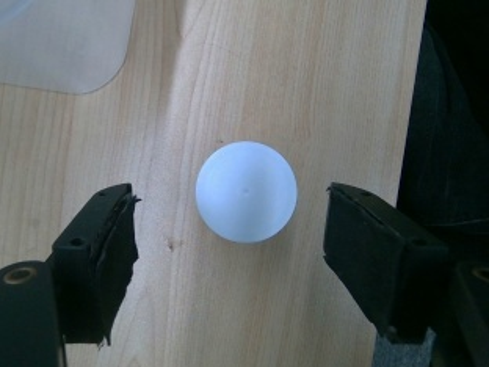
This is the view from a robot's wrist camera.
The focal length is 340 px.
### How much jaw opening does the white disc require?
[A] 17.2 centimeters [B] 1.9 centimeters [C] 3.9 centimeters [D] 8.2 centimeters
C

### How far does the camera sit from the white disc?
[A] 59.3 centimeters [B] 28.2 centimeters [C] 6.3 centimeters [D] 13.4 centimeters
D

